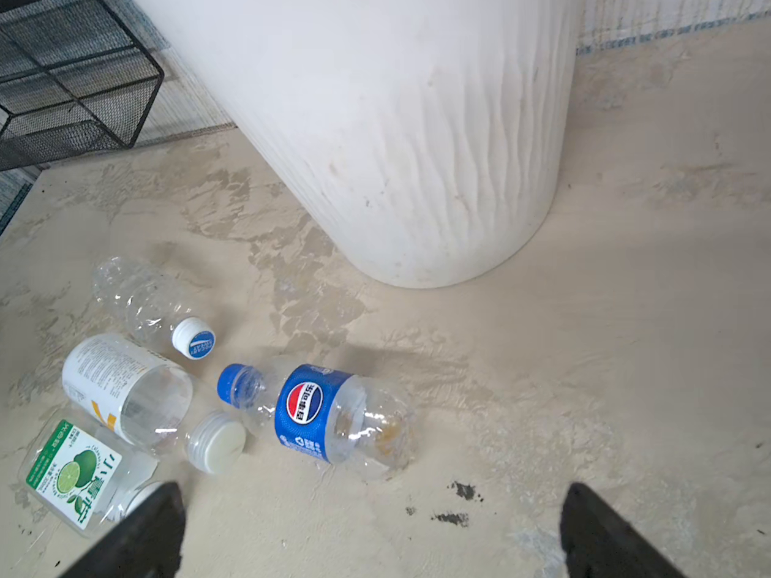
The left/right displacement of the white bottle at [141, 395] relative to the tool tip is 18.8 centimetres left.
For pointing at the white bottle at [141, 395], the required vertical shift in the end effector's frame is down.
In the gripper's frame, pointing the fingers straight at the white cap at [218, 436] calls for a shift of 11.4 centimetres left and 14.0 centimetres down.
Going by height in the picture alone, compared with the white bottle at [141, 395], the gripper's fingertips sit lower.
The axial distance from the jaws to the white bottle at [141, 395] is 19.3 centimetres.
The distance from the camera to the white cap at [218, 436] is 29.9 centimetres.
